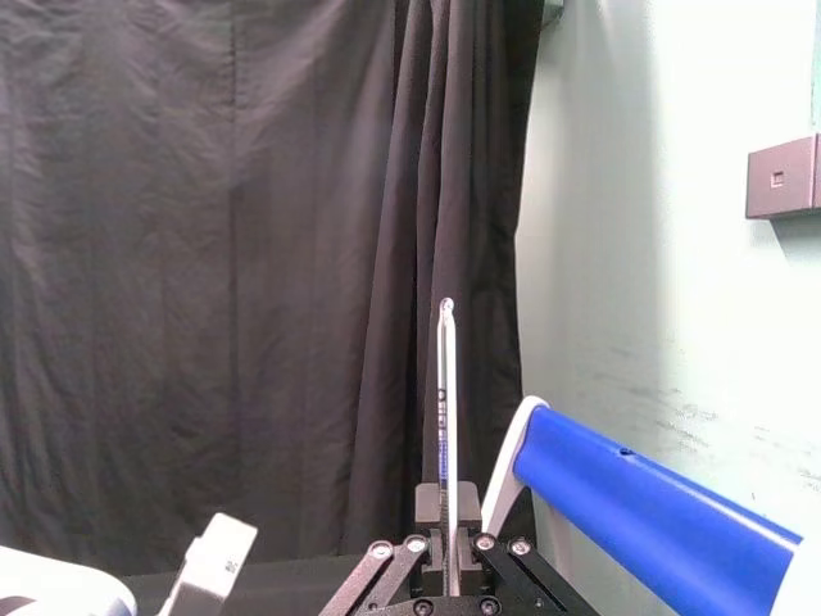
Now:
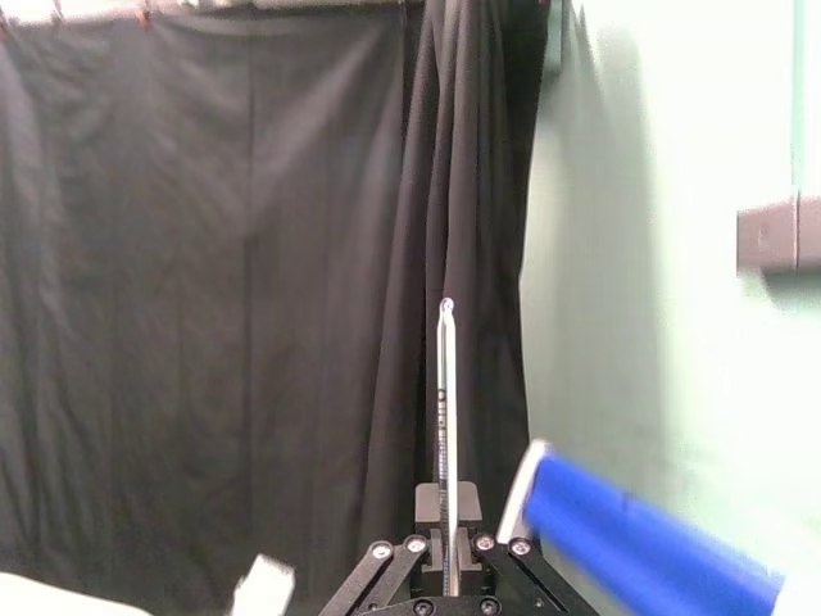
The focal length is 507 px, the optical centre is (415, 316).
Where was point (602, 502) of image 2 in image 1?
[599, 455]
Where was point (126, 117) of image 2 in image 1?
[98, 59]
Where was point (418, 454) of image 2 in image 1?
[409, 413]
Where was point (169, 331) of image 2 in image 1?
[152, 288]
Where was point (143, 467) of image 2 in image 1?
[128, 427]
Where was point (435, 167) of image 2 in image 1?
[428, 112]
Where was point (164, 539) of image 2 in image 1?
[153, 498]
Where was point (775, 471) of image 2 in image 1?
[777, 428]
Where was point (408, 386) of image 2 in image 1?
[399, 344]
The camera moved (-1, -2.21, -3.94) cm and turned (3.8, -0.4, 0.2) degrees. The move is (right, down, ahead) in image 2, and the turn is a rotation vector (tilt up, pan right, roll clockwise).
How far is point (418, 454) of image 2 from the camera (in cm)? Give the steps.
In image 1: (409, 413)
Lens distortion: small
With the camera's turn undone = (409, 413) rotated by (-3.8, 0.4, -0.2) degrees = (413, 448)
Parallax in y = 448 − 454 = -6 px, too small to triangulate
Estimated depth ≈ 105.7 cm
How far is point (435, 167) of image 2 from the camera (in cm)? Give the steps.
In image 1: (428, 112)
Lens distortion: small
With the camera's turn undone = (428, 112) rotated by (-3.8, 0.4, -0.2) degrees = (431, 150)
Parallax in y = 150 − 167 = -17 px
Pixels from centre = 150 − 316 = -166 px
Depth = (focal length × move down − pixels from centre × move ahead) / parallax = (507 × (-2.21) − (-166) × (-3.94)) / (-17) = (-1120.47 − 654.04) / (-17) = -1774.51 / (-17) = 104.4 cm
